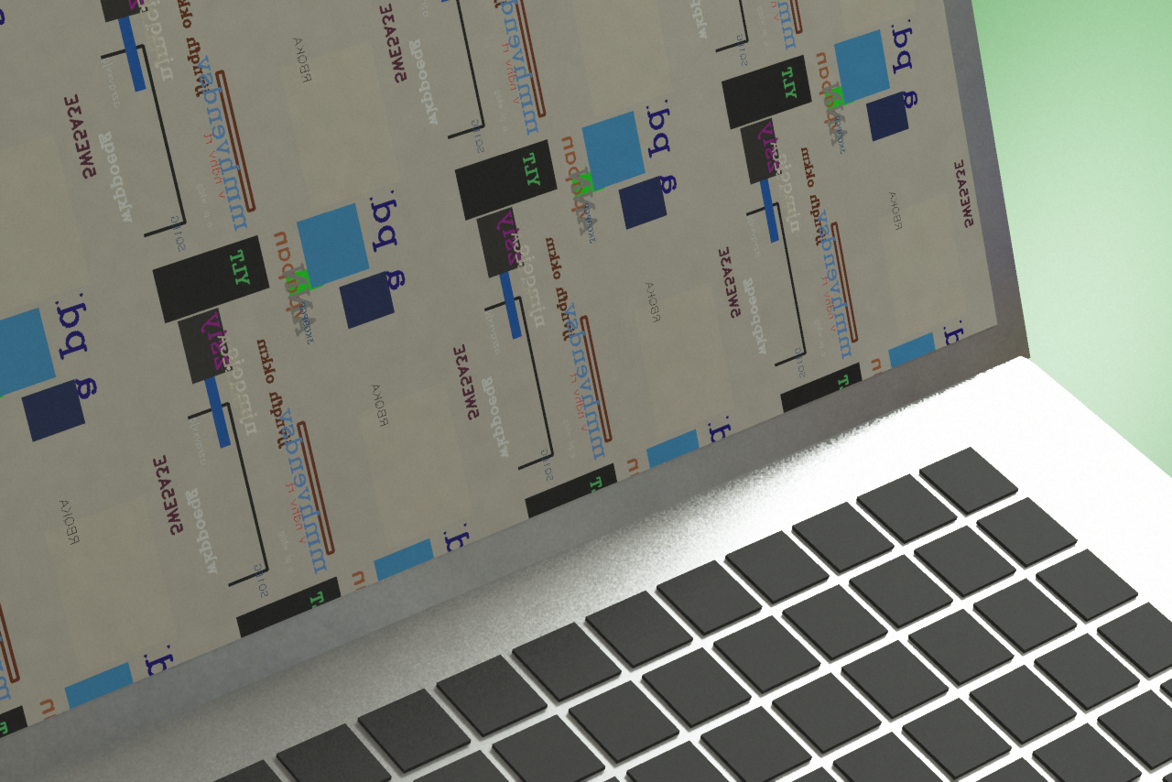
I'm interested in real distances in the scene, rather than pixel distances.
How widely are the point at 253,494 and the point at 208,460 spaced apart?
0.041 feet

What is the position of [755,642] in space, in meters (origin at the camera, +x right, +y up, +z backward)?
(0.035, -0.052, -0.624)

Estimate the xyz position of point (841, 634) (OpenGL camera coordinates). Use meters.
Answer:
(0.053, -0.051, -0.629)

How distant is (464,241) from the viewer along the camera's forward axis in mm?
615

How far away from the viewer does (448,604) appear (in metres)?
0.620

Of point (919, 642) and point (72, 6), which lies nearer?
point (72, 6)

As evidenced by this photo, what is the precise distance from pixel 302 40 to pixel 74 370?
7.9 centimetres

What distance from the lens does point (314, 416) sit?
598mm

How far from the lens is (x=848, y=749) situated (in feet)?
1.986

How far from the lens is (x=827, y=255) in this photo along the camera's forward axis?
26.48 inches

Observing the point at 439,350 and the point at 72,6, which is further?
the point at 439,350

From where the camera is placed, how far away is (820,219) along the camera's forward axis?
67.0 centimetres

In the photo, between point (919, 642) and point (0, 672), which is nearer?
point (0, 672)

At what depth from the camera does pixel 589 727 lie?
598 mm

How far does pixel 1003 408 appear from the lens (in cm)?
69.6

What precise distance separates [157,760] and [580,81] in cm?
16.6

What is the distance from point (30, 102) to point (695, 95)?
0.156 m

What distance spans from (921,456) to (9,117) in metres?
0.230

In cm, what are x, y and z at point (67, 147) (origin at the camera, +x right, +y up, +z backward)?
(-9.6, 4.5, -56.0)

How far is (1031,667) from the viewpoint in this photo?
0.631 m

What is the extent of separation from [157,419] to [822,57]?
180 mm
